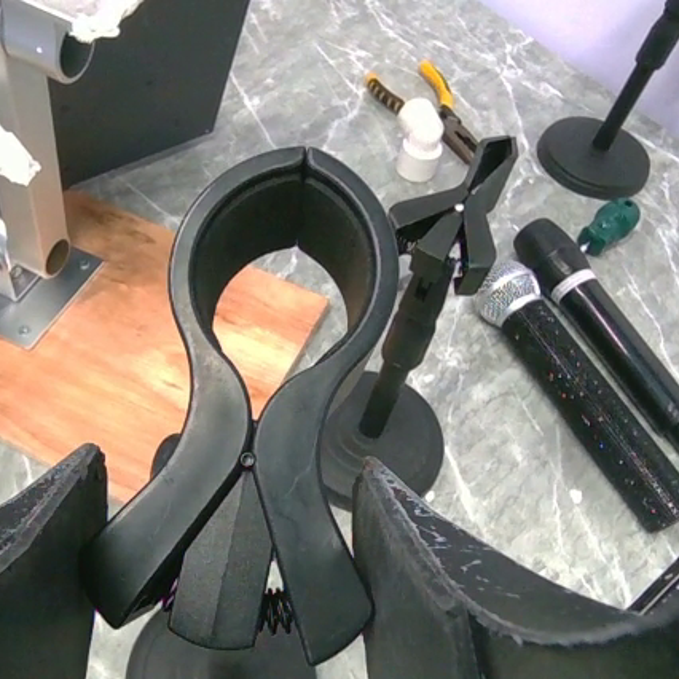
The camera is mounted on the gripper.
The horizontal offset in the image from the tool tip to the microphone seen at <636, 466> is 25.9 cm to the right.
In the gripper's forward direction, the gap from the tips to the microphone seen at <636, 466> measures 17.6 cm.
